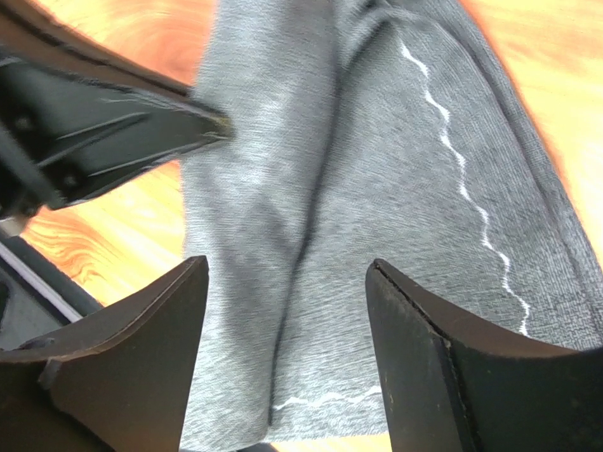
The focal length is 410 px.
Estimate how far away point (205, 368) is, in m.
0.198
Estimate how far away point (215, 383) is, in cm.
19.9
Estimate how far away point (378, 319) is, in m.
0.126
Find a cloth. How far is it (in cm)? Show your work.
Location: (362, 167)
Edge pixels: (186, 223), (580, 223)
Span in the image = 580 - 186 = 394 px
Physical span ~ 16.7 cm
Distance = focal length * physical span / span in the image = 410 * 16.7 / 394 = 17.4 cm
